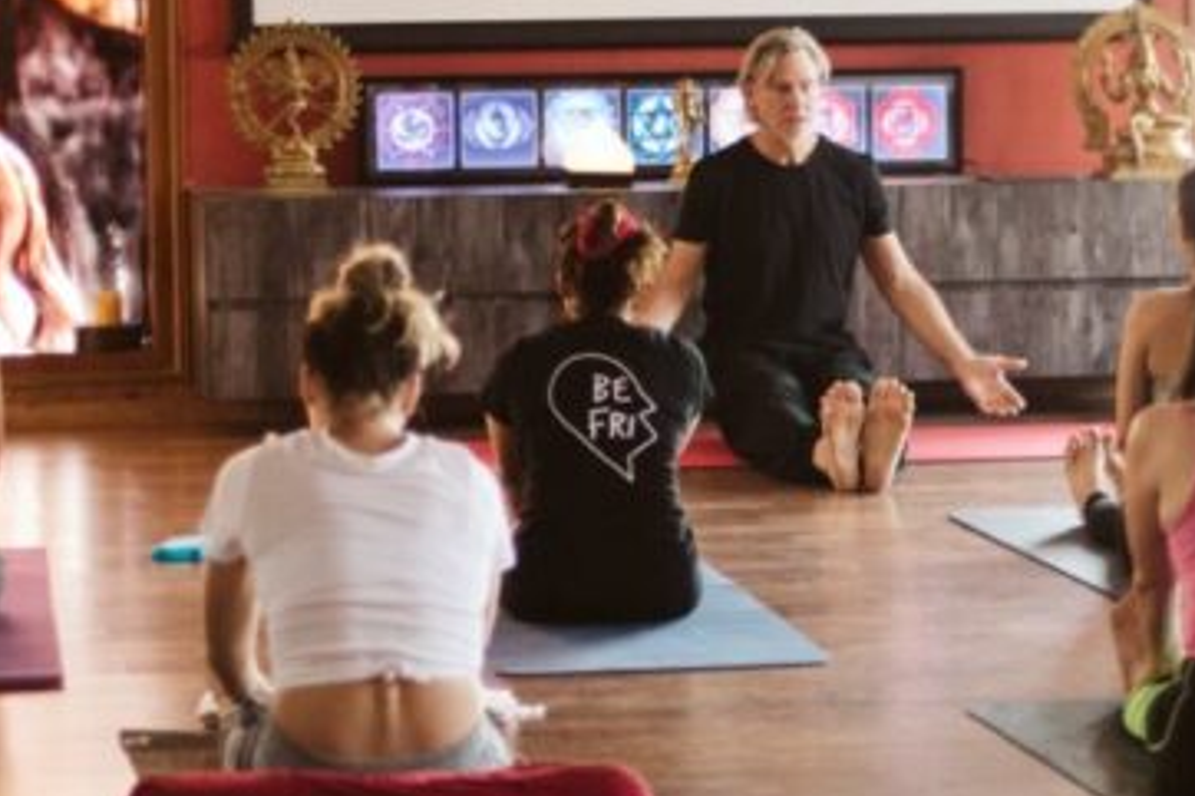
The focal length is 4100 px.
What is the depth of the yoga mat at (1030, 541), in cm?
868.0
